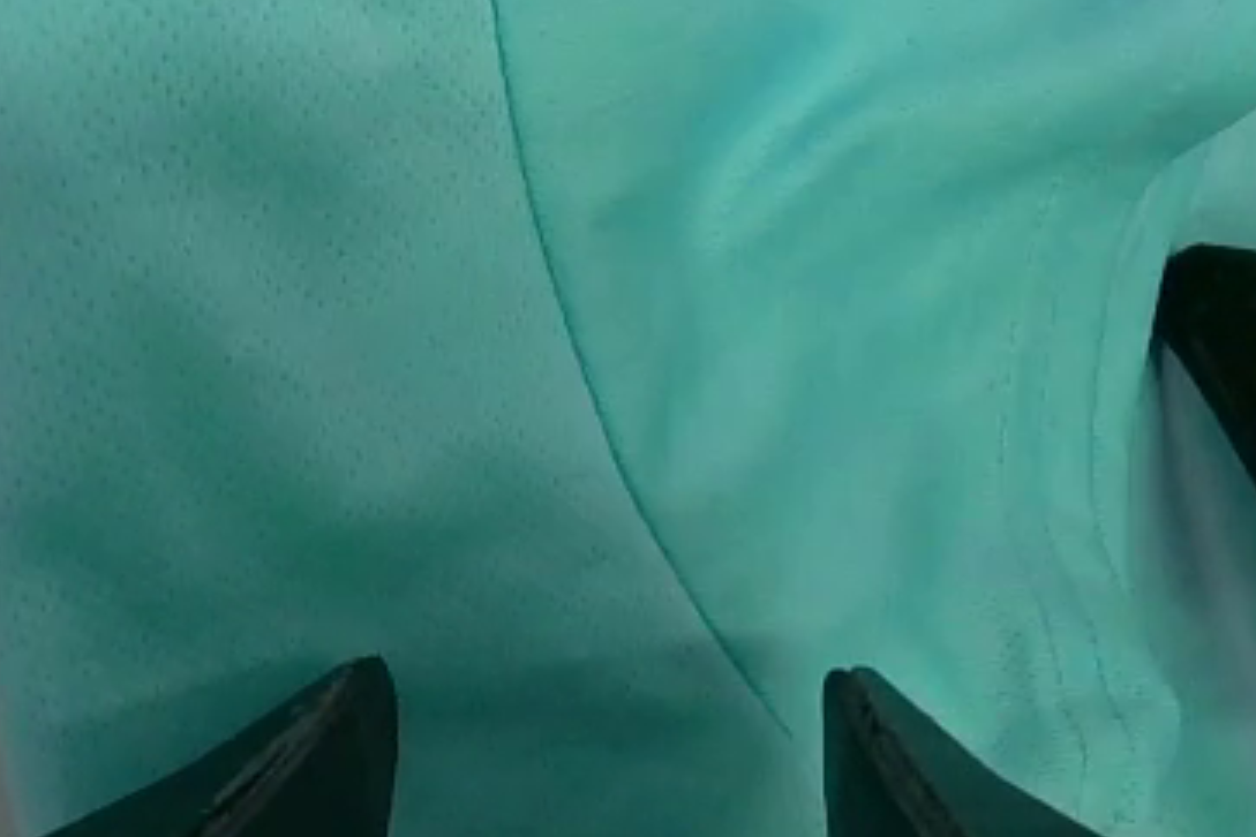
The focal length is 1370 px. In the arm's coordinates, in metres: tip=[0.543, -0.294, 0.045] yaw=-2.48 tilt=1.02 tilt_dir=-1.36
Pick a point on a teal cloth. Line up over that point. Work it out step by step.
Teal cloth: at (562, 181)
Where the gripper would land: (536, 675)
Gap right in the picture ≈ 0.001 m
Gap up in the picture ≈ 0.059 m
Picture right, in the arm's axes = (cos(yaw), sin(yaw)) = (cos(-2.48), sin(-2.48)) = (-0.789, -0.614)
Picture up, in the arm's axes = (-sin(yaw), cos(yaw)) = (0.614, -0.789)
Move = gap right × picture right + gap up × picture up = 0.001 × (-0.789, -0.614) + 0.059 × (0.614, -0.789) = (0.035, -0.047) m
New position = tip + move = (0.543, -0.294) + (0.035, -0.047) = (0.578, -0.341) m
Distance to move = √(0.035² + (-0.047)²) = 0.059 m
Lined up before moving (within 0.02 m)? 0.059 ≥ 0.02, so no
